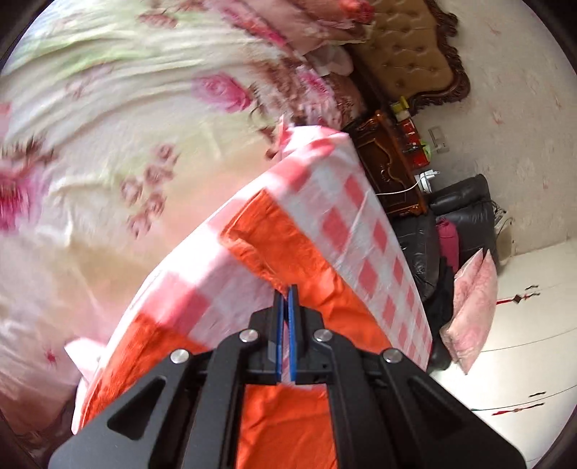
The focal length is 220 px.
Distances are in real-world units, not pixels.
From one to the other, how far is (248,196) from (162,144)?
18.6 centimetres

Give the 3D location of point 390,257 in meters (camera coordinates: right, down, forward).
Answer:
(0.225, 0.043, 0.449)

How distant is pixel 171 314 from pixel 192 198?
20.9 centimetres

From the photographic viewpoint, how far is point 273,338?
8.3cm

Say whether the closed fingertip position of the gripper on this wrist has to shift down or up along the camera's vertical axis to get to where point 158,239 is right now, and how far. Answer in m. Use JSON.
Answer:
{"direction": "up", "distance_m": 0.032}

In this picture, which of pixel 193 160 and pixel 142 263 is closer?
pixel 142 263

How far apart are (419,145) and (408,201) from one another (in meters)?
0.32

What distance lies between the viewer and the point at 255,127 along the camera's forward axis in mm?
428

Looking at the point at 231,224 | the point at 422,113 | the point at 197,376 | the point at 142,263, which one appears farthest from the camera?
the point at 422,113

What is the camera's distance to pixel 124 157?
241 millimetres

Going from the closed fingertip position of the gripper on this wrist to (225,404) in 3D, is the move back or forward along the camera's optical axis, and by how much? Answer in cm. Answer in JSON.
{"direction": "back", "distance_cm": 8.3}

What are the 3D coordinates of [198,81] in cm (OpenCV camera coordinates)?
(-17.9, -31.4, 34.1)

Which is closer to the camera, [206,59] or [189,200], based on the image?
[189,200]

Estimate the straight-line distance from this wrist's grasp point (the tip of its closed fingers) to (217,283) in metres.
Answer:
0.09

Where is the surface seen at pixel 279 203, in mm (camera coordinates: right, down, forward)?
(-10, -40, 256)

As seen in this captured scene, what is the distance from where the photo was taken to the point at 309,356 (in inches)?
2.92

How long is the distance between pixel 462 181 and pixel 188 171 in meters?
1.46

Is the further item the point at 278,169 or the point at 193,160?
the point at 193,160

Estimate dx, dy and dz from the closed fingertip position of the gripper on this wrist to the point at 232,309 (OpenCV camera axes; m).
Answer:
(-0.050, 0.031, 0.062)

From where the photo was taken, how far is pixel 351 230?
0.35 m

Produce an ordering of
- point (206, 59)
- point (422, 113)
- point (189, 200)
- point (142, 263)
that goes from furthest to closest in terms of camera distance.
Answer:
point (422, 113) → point (206, 59) → point (189, 200) → point (142, 263)

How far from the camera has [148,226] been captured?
26.3 centimetres

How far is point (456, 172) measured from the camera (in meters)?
1.09

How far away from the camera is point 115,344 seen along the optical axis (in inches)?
4.82

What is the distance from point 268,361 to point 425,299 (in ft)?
3.06

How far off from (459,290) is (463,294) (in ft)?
0.11

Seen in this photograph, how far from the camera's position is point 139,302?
0.15 m
